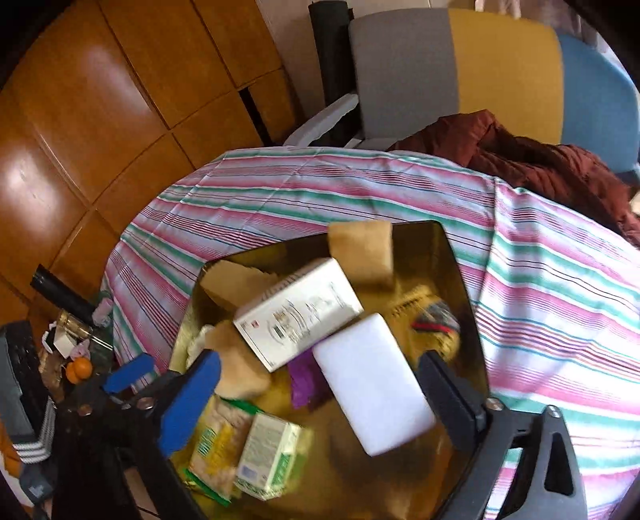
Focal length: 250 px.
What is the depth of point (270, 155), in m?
0.532
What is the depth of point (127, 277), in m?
0.458
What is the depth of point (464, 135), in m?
0.360
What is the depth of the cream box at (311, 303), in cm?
20.4
